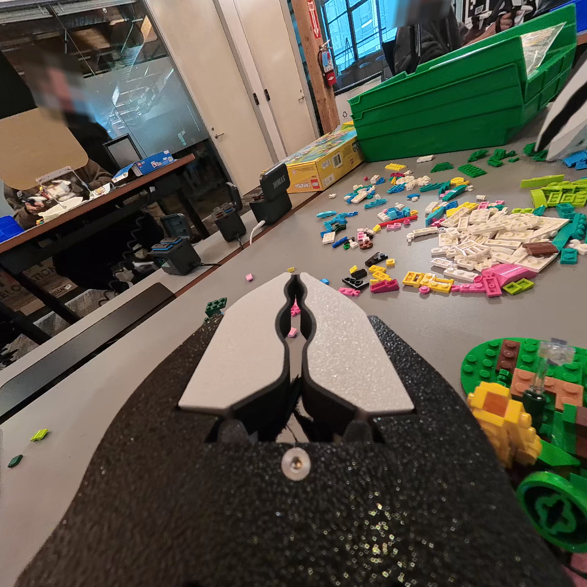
Quick one: the spot at pixel (x=63, y=170) or the spot at pixel (x=273, y=290), which is farther out from the camera?
The spot at pixel (x=63, y=170) sits farther back.

Check whether the distance from the camera to the spot at pixel (x=368, y=154) is below 20 centimetres.
no

How distant is the spot at pixel (x=171, y=127) from the spot at pixel (x=273, y=290) in centimetres? No need to be exact.
About 420 centimetres.

If I'm looking through this camera, how far away is the spot at pixel (x=171, y=127) in centimetres? No need to be exact.
The camera is 328 centimetres from the spot at pixel (x=171, y=127).

Now determine: the spot at pixel (x=213, y=33) or the spot at pixel (x=508, y=354), which is farther from the camera?
I think the spot at pixel (x=213, y=33).

Can you estimate how far the spot at pixel (x=63, y=170) is from the spot at pixel (x=508, y=354) in centimetres? No need to be exact.
That's roughly 167 centimetres.

From where this photo was taken, how far away is the spot at pixel (x=369, y=77) in centimetres? No need to be exact.
362 centimetres, roughly.

Give the 3D distance separating the spot at pixel (x=368, y=154) and the spot at pixel (x=213, y=33). [centimetres] No need to be exact.
Best guess: 439 centimetres.

